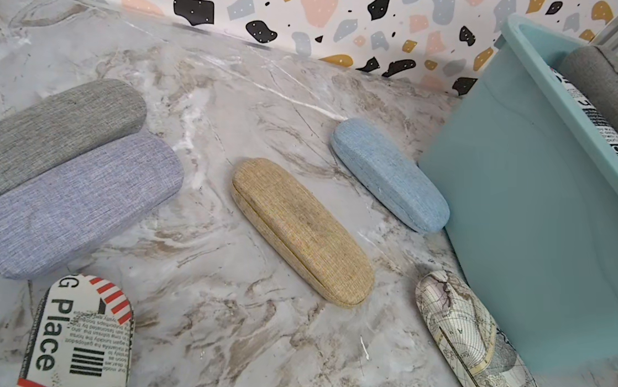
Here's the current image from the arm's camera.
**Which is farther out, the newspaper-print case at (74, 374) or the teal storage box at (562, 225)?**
the teal storage box

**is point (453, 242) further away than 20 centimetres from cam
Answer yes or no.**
yes

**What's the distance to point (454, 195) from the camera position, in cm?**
45.5 centimetres

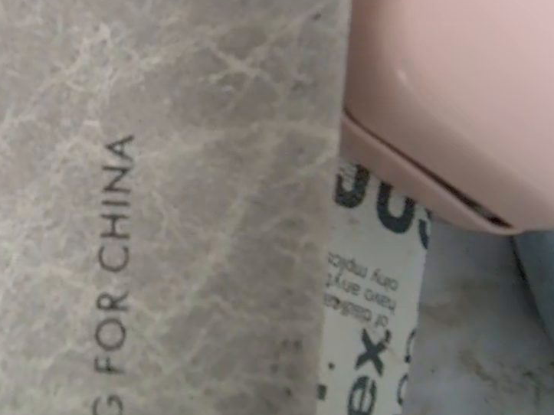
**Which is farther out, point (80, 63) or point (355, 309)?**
point (355, 309)

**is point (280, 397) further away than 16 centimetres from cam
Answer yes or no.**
no

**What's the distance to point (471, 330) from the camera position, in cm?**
19.3 centimetres

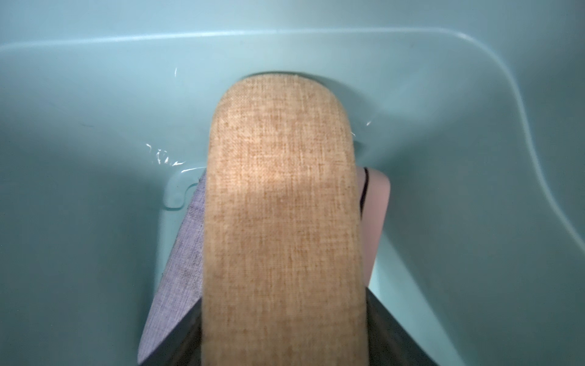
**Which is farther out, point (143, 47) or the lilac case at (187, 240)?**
the lilac case at (187, 240)

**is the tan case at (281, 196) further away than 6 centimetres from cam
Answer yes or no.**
yes

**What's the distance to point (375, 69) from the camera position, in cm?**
8.0 centimetres

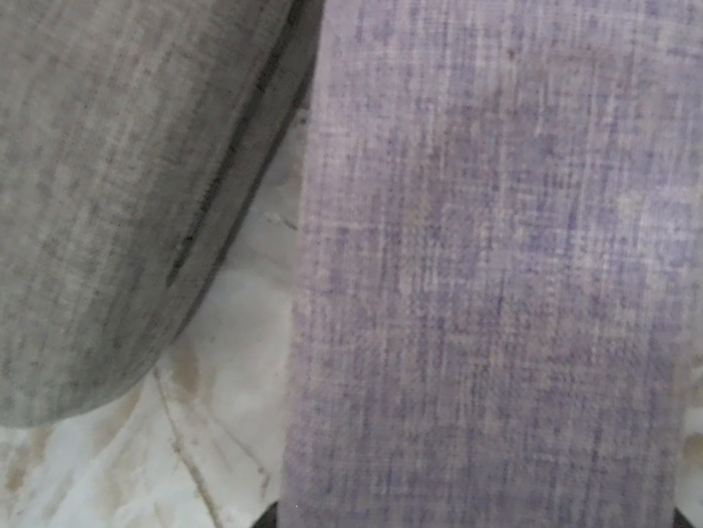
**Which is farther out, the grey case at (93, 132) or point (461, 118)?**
the grey case at (93, 132)

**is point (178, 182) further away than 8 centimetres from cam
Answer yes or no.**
yes

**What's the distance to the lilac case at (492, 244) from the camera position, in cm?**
6.5 centimetres

